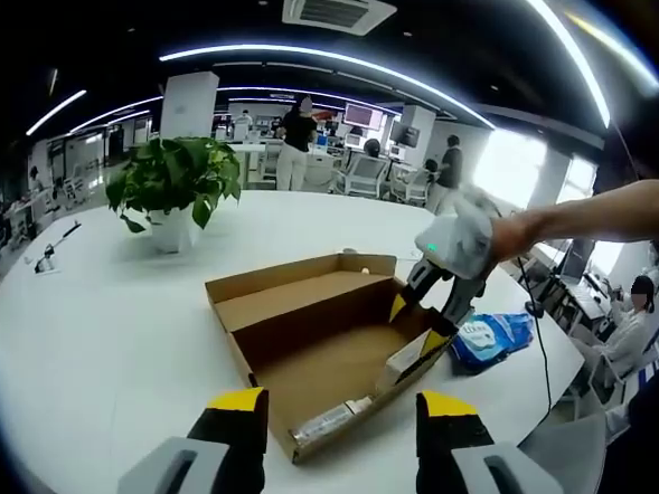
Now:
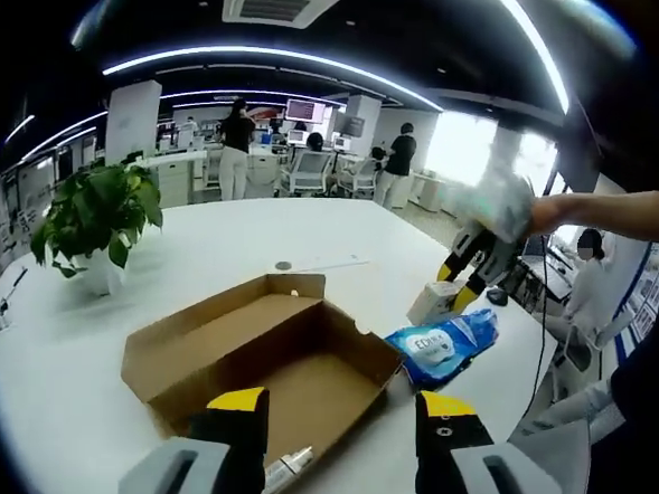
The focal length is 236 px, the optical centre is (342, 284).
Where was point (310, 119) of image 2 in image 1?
[367, 124]
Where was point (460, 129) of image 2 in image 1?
[511, 148]
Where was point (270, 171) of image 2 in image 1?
[326, 171]
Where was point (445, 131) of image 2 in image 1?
[496, 149]
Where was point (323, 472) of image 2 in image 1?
[374, 427]
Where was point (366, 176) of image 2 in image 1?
[419, 186]
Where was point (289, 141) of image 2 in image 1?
[346, 144]
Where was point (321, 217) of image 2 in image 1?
[380, 216]
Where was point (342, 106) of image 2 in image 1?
[397, 115]
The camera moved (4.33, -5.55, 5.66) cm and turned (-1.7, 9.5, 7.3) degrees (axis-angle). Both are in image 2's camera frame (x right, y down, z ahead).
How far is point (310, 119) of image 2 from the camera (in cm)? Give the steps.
In image 1: (367, 124)
Lens distortion: too large to triangulate
Estimated depth ~ 262.5 cm
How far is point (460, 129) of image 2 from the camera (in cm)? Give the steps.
In image 1: (511, 148)
Lens distortion: too large to triangulate
Estimated depth ~ 359.8 cm
